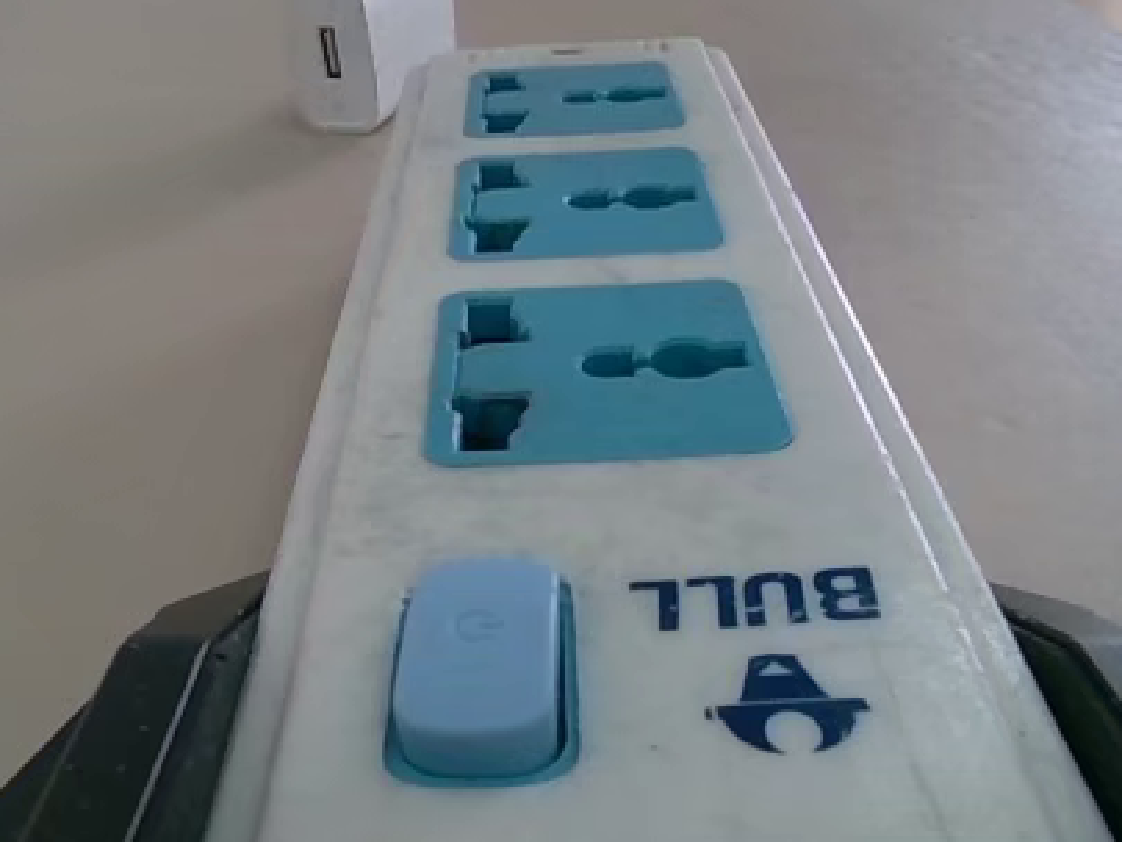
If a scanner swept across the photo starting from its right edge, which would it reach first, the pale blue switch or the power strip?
the power strip
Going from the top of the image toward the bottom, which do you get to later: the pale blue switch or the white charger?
the pale blue switch
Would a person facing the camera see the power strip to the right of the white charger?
no
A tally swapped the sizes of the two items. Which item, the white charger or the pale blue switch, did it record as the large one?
the pale blue switch
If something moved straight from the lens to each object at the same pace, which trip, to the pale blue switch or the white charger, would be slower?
the white charger
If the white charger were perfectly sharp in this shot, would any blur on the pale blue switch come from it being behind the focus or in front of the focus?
in front of the focus
